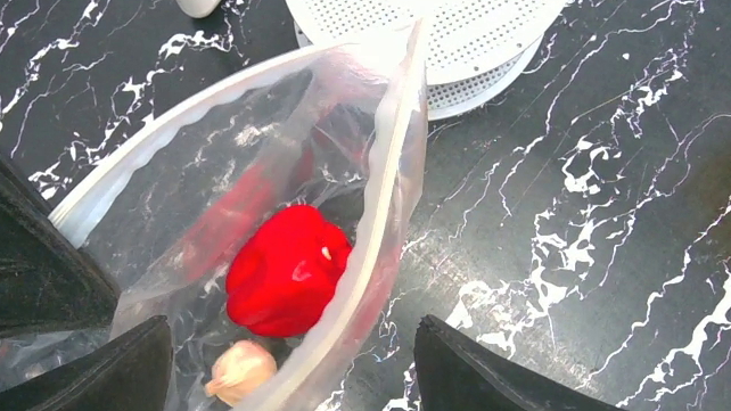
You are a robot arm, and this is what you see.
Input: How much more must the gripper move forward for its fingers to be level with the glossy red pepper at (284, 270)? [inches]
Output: About 4.5 inches, forward only.
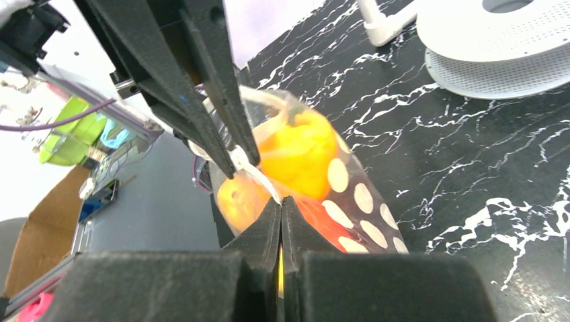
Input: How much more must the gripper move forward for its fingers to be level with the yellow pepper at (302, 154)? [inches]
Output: About 2.3 inches, forward only.
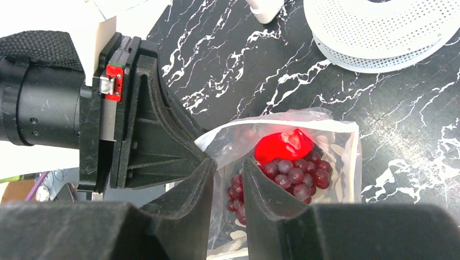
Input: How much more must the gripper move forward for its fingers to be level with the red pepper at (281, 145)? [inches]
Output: About 4.9 inches, forward only.
